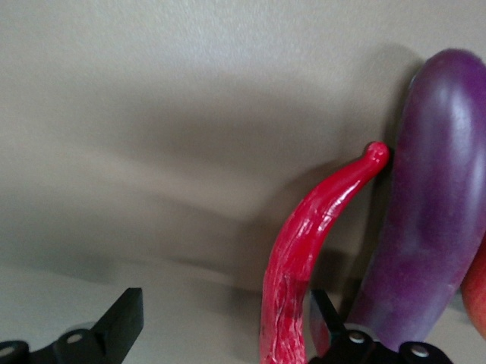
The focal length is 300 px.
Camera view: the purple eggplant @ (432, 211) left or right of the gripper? right
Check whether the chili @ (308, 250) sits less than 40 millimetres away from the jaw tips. No.
